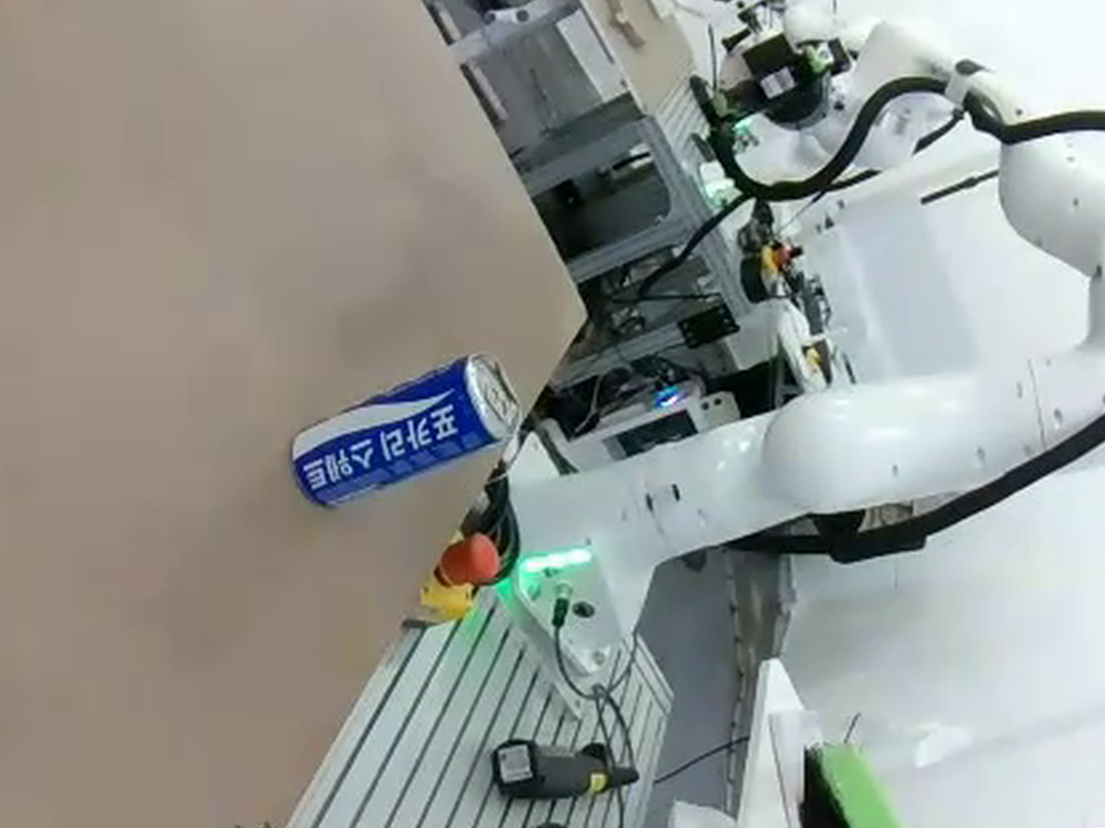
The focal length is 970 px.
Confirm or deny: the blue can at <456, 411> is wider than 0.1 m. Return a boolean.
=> False
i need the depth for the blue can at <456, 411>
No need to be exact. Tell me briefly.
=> Close to 0.53 m.
